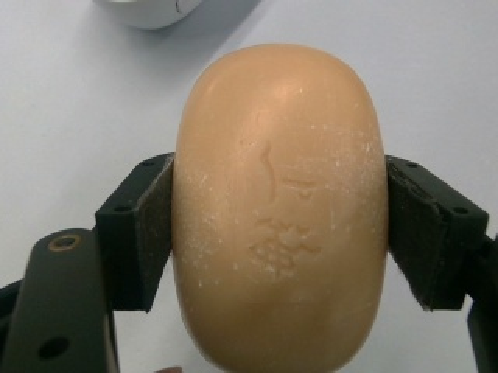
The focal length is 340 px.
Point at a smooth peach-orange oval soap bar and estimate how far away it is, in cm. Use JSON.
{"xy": [280, 198], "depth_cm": 7.6}
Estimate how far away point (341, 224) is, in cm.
7.8
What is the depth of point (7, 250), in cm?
20.2
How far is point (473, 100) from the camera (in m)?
0.211
